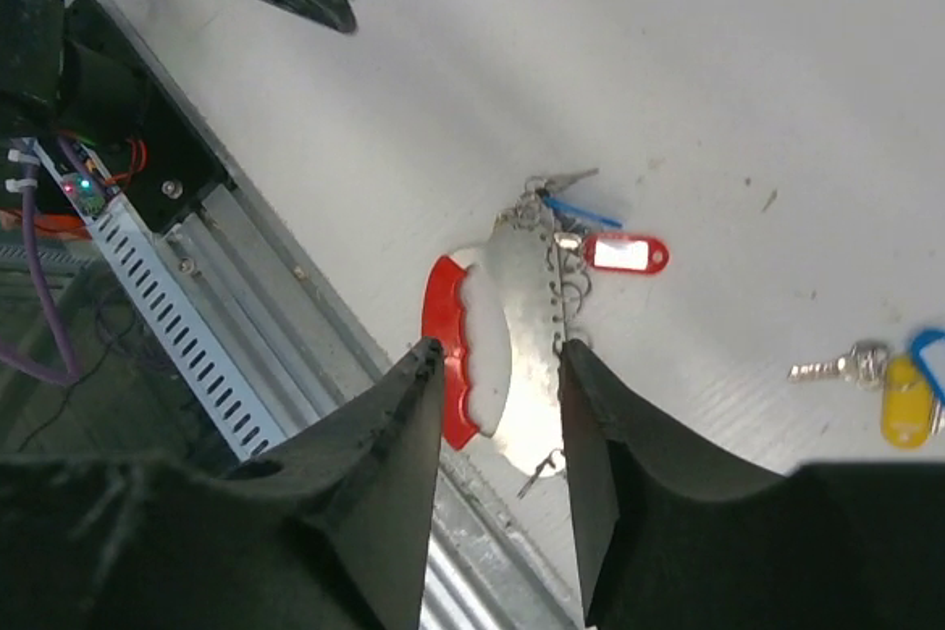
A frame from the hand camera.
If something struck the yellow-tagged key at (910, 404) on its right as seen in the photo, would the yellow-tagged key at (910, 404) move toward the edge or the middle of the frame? the middle
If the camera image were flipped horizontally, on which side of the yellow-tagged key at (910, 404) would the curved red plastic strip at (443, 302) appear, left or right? right
